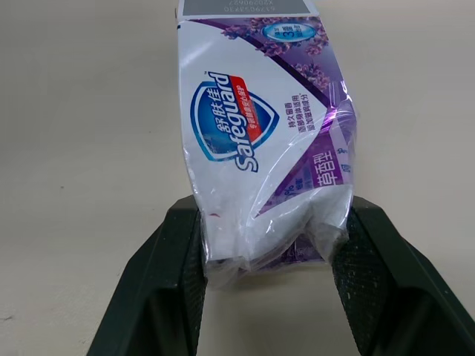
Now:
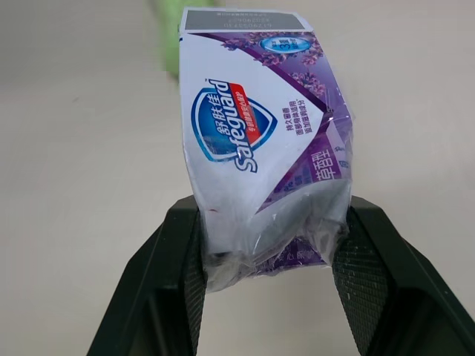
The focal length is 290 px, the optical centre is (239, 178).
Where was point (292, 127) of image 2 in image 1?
moved
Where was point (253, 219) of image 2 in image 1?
moved
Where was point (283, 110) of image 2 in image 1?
moved
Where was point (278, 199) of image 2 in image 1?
moved
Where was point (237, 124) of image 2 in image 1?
moved
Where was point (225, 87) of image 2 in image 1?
moved
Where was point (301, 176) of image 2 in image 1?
moved
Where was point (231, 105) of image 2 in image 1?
moved
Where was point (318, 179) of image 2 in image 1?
moved
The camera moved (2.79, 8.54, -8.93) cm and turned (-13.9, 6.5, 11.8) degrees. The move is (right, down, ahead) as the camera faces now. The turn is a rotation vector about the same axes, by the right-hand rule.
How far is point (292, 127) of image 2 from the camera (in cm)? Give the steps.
In image 1: it moved, so can't triangulate
Depth ~ 8.9 cm
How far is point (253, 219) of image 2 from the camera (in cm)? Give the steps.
In image 1: it moved, so can't triangulate
Depth ~ 7.3 cm
